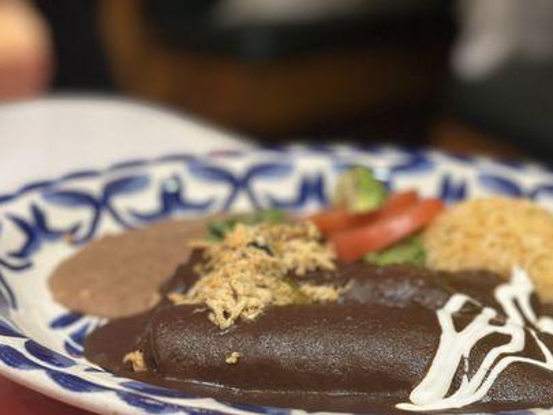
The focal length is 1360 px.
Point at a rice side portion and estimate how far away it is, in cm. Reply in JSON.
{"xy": [511, 245], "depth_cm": 56.4}
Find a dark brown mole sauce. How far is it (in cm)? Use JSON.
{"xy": [388, 347], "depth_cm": 46.1}
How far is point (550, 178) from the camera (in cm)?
64.4
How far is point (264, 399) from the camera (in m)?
0.452
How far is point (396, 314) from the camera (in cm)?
47.5
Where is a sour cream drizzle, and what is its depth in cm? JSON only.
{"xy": [494, 356], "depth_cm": 46.1}
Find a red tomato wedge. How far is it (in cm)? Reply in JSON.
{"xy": [384, 230], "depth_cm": 58.3}
